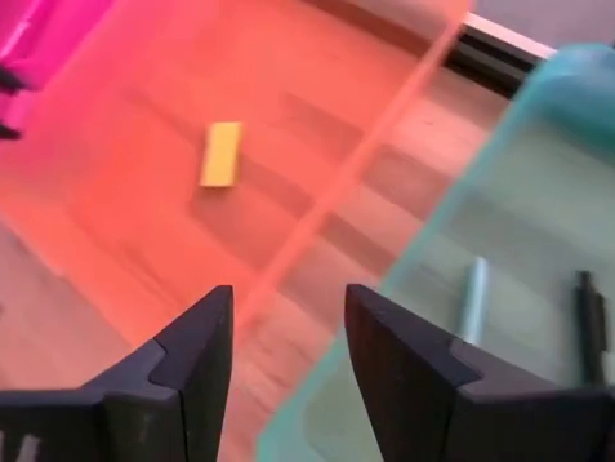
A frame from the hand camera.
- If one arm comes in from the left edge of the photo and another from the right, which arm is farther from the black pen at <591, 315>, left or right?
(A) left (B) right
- A
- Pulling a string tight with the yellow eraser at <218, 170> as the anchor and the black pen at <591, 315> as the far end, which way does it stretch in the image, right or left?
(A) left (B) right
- B
